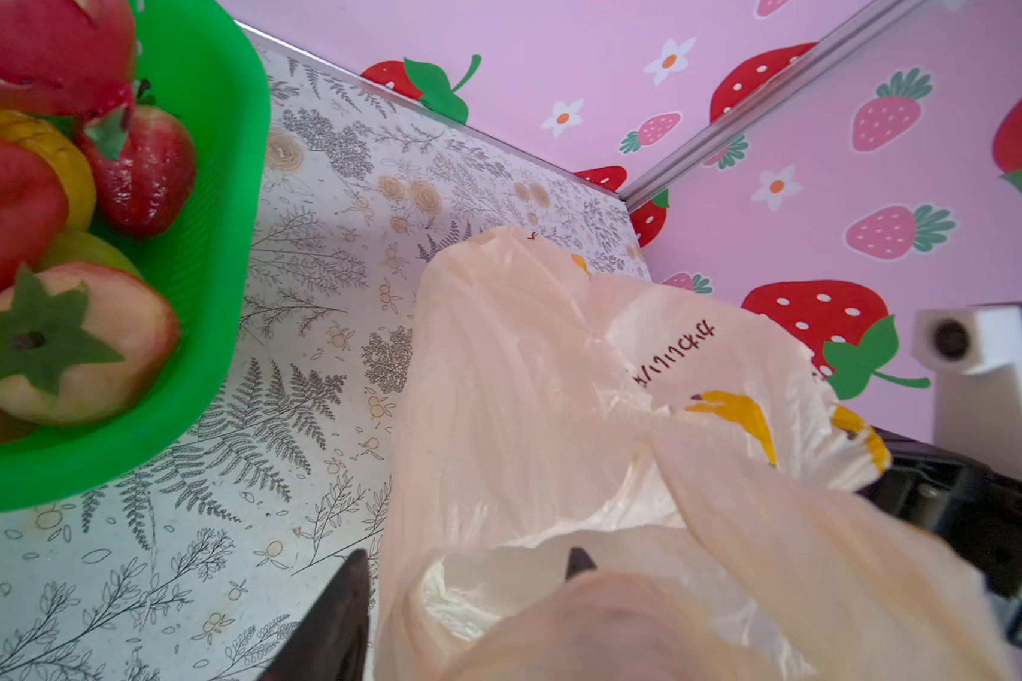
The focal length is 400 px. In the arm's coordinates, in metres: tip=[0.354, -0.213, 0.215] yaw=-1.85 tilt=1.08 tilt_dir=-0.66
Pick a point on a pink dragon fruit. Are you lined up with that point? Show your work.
Pink dragon fruit: at (21, 31)
Going straight down, the gripper lands at: (270, 575)
Offset right in the image ≈ -0.154 m
Offset up in the image ≈ 0.175 m
Image right, in the arm's axes = (cos(yaw), sin(yaw)) = (cos(-1.85), sin(-1.85)) = (-0.276, -0.961)
Image up, in the arm's axes = (-sin(yaw), cos(yaw)) = (0.961, -0.276)
Move = offset right × image right + offset up × image up = -0.154 × (-0.276, -0.961) + 0.175 × (0.961, -0.276) = (0.211, 0.100) m
Target = tip + move = (0.354, -0.213) + (0.211, 0.100) = (0.565, -0.113) m
Length of the move = √(0.211² + 0.100²) = 0.233 m
Lined up (within 0.02 m)? 0.233 ≥ 0.02, so no
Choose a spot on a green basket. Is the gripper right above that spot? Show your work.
Green basket: at (201, 66)
Going straight down, the gripper lands at: (270, 575)
Offset right in the image ≈ -0.111 m
Offset up in the image ≈ 0.252 m
Image right, in the arm's axes = (cos(yaw), sin(yaw)) = (cos(-1.85), sin(-1.85)) = (-0.276, -0.961)
Image up, in the arm's axes = (-sin(yaw), cos(yaw)) = (0.961, -0.276)
Move = offset right × image right + offset up × image up = -0.111 × (-0.276, -0.961) + 0.252 × (0.961, -0.276) = (0.273, 0.037) m
Target = tip + move = (0.354, -0.213) + (0.273, 0.037) = (0.627, -0.176) m
Length of the move = √(0.273² + 0.037²) = 0.275 m
Lined up (within 0.02 m)? 0.275 ≥ 0.02, so no
